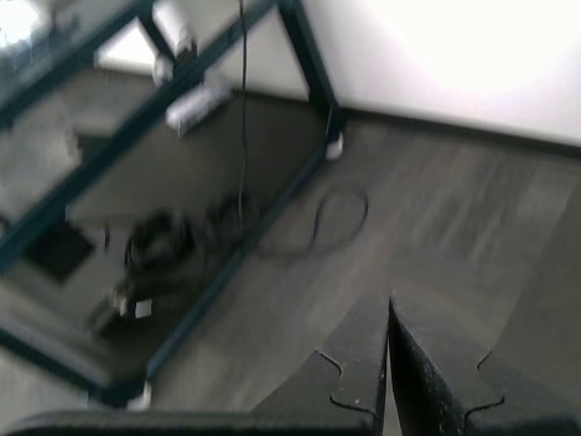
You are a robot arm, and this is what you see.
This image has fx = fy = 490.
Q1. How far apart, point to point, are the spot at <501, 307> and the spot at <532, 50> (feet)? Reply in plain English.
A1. Best guess: 2.4 feet.

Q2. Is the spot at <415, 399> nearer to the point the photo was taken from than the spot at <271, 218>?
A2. yes

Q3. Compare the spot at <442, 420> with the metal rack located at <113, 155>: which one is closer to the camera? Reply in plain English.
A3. Looks like the spot at <442, 420>.

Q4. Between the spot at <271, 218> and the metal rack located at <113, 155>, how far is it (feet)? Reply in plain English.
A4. Straight line: 2.0 feet.

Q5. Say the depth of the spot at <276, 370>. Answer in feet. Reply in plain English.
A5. About 4.5 feet from the camera.

